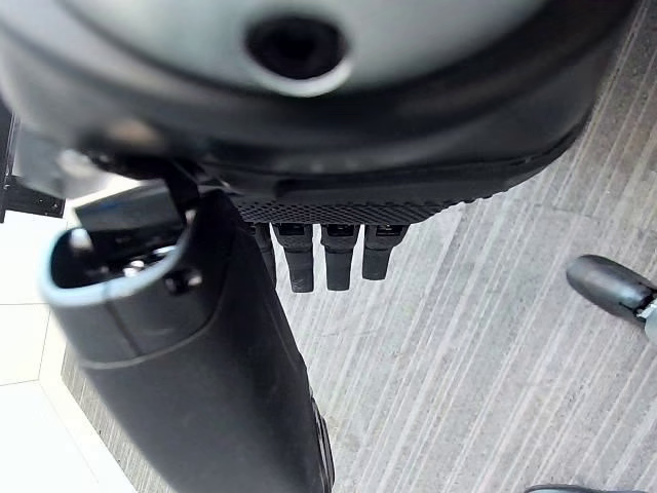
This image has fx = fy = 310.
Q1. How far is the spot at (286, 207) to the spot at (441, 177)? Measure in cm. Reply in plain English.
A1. roughly 4.1 cm

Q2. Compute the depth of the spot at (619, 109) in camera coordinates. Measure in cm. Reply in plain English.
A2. It's 47.4 cm away.

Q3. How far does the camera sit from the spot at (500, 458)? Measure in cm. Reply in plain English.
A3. That's 56.9 cm.

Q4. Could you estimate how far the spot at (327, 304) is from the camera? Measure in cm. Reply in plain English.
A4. The depth is 74.3 cm.

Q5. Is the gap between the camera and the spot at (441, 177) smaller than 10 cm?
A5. yes

